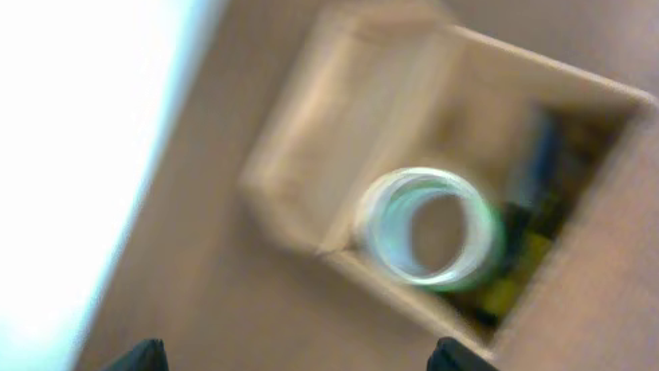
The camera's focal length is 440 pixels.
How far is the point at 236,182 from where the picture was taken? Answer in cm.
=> Roughly 52.4 centimeters from the viewpoint.
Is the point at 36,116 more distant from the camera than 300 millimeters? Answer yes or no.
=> Yes
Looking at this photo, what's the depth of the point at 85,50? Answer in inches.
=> Approximately 16.9 inches.
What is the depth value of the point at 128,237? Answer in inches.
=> 22.8 inches, roughly.
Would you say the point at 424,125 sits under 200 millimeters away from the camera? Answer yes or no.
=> No
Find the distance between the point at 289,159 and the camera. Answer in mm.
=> Its depth is about 469 millimeters.
